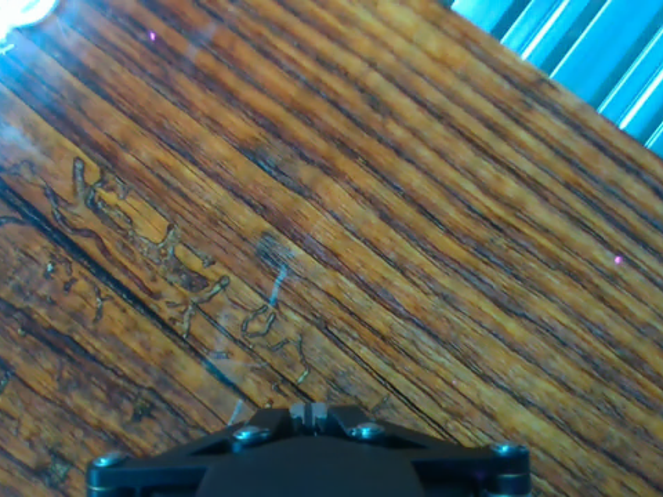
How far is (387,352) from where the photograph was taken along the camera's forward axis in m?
0.427

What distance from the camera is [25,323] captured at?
428mm

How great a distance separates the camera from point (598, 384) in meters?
0.427

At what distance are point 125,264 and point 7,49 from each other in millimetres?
161

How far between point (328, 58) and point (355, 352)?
0.198 m

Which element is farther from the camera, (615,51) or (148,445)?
(148,445)

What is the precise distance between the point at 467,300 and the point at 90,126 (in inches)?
10.96

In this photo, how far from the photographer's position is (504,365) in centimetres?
42.7

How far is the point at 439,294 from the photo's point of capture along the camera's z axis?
0.423m

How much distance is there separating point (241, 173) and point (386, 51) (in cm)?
12.4

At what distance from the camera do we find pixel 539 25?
15.98 inches

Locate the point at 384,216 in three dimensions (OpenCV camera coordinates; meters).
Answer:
(0.036, -0.022, 0.418)

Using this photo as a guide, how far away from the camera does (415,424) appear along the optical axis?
1.417 feet

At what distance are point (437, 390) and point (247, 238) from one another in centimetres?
16.6

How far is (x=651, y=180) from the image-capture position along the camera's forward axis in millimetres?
414

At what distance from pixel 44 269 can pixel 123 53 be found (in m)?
0.156

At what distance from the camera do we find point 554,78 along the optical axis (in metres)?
0.409

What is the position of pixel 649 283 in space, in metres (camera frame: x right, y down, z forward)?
(0.211, 0.023, 0.420)

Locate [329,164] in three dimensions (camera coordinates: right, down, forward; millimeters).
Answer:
(-1, -56, 415)
